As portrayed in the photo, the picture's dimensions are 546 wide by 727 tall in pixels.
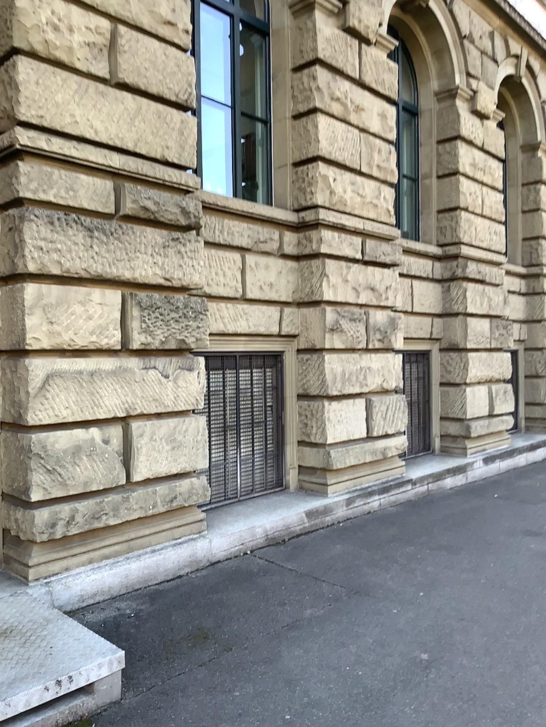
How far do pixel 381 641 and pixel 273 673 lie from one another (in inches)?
28.2

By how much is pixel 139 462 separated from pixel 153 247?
1690mm

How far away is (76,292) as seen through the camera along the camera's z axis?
424cm

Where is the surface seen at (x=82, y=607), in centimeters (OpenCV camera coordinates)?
(-125, 166, 397)

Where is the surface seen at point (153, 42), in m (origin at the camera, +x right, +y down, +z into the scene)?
(-0.95, -2.52, 4.85)

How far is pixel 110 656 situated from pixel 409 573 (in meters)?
2.43

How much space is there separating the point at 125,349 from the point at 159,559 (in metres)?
1.62

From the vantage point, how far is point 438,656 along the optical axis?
3.36 metres

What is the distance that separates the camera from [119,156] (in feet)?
15.0

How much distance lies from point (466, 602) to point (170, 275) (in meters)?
3.24

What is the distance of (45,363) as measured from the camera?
410cm

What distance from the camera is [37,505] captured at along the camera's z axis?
13.3 feet

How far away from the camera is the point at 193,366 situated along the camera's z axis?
499cm

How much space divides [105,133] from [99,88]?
333 mm

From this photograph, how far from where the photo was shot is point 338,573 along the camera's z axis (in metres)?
4.56

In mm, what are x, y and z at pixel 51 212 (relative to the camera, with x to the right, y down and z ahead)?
(-1524, -986, 4160)

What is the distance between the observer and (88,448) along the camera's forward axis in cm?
431

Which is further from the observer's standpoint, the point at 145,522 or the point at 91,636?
the point at 145,522

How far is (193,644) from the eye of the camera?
3.49 meters
